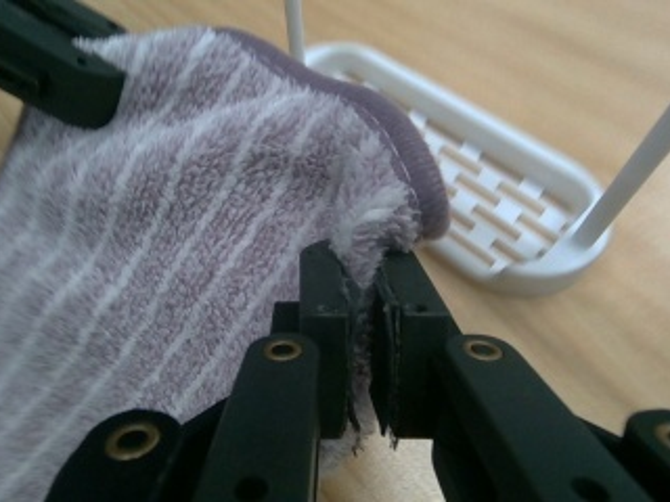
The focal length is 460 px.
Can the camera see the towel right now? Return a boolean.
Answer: true
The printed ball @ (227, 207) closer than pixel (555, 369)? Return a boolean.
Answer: I don't see a printed ball.
